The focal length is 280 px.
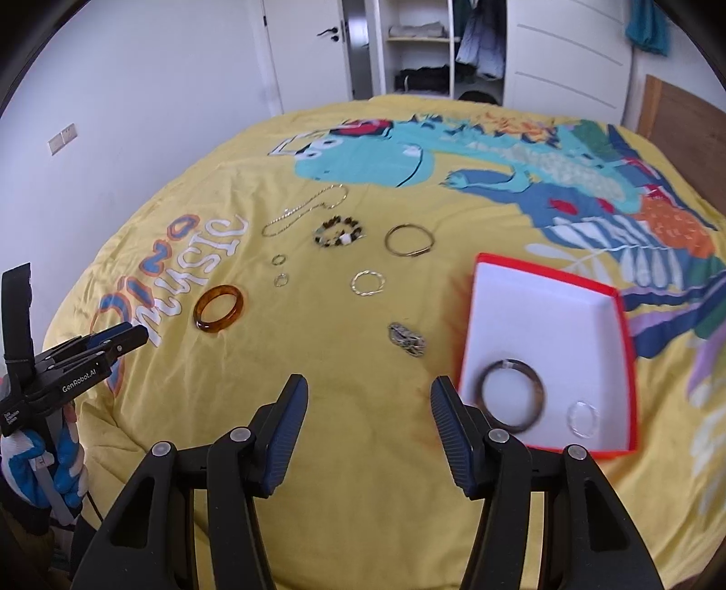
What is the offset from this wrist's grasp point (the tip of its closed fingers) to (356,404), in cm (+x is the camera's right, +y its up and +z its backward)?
(-1.3, -5.1, -12.1)

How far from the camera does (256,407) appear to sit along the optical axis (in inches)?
9.82

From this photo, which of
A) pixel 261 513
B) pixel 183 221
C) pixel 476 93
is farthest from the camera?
pixel 476 93

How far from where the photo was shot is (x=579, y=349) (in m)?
0.255

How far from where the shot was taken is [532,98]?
963 mm

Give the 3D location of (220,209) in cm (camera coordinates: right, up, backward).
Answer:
(-30.4, 20.4, -48.9)

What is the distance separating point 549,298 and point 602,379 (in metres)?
0.123

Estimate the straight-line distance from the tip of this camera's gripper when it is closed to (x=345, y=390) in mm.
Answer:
138

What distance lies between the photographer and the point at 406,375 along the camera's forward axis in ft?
0.865

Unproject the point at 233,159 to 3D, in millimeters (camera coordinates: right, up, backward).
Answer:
(-417, 458, -693)

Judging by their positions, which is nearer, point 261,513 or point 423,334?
point 261,513

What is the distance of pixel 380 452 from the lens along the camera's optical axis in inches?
8.66

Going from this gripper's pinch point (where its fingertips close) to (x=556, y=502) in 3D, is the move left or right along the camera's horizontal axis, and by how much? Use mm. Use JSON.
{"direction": "right", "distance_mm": 48}

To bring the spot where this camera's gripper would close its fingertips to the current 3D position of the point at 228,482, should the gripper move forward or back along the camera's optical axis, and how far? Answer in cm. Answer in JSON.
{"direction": "back", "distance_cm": 7.7}

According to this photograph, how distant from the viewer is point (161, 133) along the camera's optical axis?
3.571 ft

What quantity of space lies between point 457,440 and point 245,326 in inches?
11.74

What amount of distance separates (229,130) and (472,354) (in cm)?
225.9

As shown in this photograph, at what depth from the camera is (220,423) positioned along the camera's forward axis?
238 mm

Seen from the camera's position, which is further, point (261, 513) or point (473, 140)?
point (473, 140)

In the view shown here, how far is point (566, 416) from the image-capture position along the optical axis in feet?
0.707

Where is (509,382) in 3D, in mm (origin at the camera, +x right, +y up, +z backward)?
(139, -72, -246)

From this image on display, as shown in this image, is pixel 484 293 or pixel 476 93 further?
pixel 476 93

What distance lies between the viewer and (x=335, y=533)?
0.580 feet

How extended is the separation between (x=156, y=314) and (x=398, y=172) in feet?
1.640

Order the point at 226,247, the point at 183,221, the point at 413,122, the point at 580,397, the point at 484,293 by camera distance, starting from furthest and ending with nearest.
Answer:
the point at 413,122, the point at 183,221, the point at 226,247, the point at 484,293, the point at 580,397

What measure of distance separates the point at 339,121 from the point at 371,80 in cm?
129.4

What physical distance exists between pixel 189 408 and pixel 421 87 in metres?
1.782
